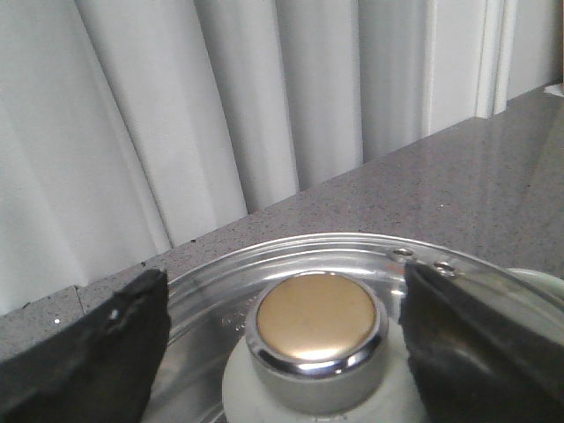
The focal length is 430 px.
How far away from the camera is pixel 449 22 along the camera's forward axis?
2.123ft

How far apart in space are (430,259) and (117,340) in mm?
196

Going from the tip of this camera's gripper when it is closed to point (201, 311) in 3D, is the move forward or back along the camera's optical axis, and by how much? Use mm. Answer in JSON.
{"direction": "forward", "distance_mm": 123}

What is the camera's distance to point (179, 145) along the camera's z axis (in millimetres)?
483

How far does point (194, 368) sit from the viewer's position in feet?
0.76

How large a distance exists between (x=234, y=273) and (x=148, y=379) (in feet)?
0.52

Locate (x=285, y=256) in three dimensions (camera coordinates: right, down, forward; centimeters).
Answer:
(0.2, 3.8, 26.0)

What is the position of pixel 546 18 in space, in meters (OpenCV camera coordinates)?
(0.466, -0.310, 0.772)

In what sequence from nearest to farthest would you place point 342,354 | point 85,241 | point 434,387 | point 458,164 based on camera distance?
point 434,387, point 342,354, point 85,241, point 458,164

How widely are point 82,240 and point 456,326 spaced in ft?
1.45

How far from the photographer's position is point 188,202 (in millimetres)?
515

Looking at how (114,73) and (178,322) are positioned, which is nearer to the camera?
(178,322)

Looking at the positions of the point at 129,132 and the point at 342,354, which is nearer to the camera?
the point at 342,354

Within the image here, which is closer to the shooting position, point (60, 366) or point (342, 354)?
point (60, 366)

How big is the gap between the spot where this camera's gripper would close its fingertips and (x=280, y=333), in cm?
1.8

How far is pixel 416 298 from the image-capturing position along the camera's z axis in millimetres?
99

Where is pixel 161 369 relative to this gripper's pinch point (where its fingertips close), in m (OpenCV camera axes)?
(-0.061, 0.056, 0.105)

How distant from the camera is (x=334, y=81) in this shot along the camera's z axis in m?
0.59

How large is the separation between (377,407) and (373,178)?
0.50 meters

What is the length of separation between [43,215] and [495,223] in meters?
0.47

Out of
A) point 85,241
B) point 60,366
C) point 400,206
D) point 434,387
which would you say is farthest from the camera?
point 400,206

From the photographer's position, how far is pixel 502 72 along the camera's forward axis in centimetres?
73.1

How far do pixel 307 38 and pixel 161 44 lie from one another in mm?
200

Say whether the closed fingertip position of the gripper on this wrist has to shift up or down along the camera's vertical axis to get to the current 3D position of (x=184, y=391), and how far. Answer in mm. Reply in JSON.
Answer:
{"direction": "down", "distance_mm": 70}

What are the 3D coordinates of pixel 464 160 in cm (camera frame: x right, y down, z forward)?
(26.1, -4.7, 62.5)

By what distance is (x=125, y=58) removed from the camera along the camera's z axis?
0.43 metres

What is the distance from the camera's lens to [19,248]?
43.2 centimetres
